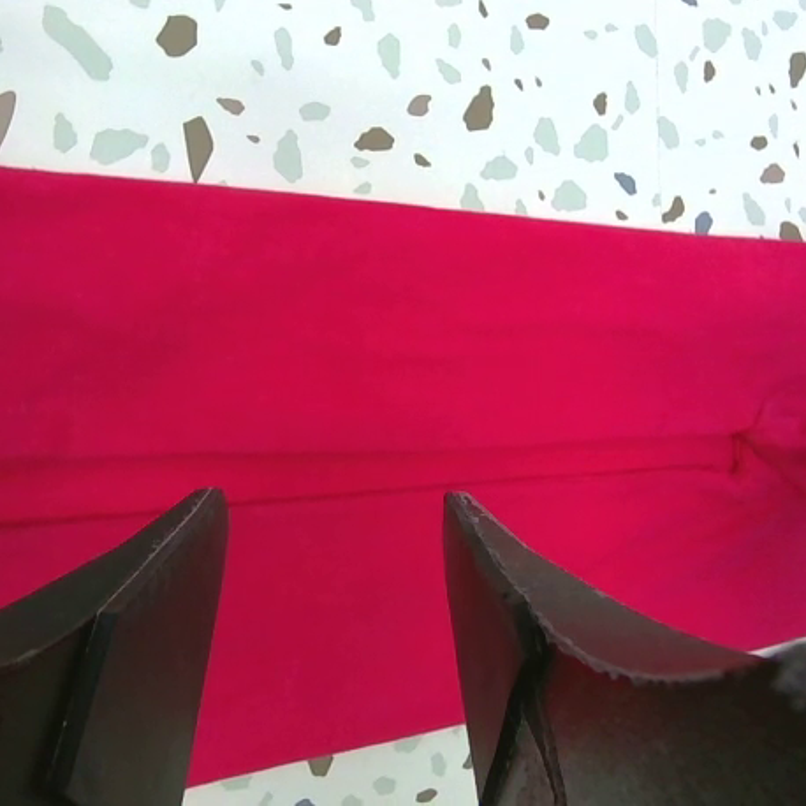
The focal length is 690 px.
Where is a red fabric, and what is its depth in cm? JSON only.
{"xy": [64, 352], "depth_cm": 25.6}
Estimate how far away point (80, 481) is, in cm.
25.8
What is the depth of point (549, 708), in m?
0.066
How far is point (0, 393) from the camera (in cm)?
24.8
